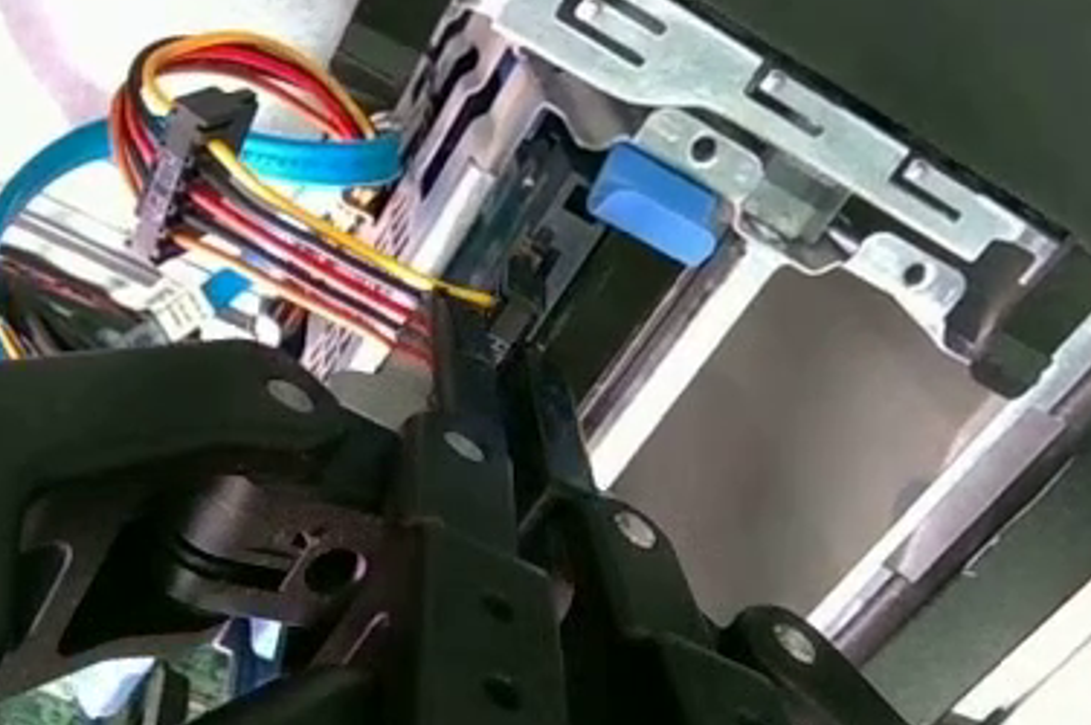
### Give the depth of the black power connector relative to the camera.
148 mm.

